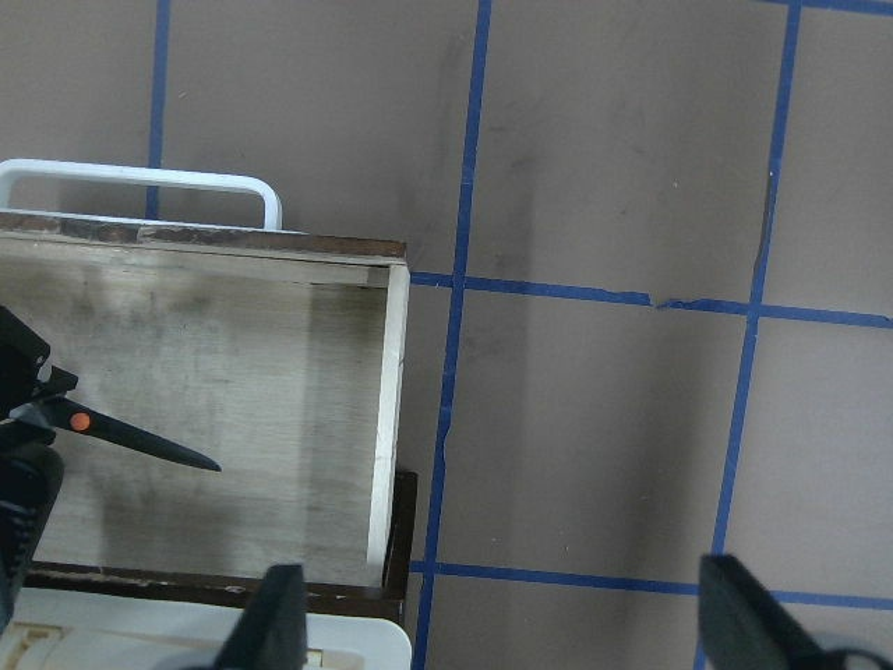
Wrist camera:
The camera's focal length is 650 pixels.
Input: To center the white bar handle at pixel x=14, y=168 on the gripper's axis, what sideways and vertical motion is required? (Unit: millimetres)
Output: 263 millimetres left / 134 millimetres up
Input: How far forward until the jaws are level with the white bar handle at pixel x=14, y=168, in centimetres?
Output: ~22.2 centimetres
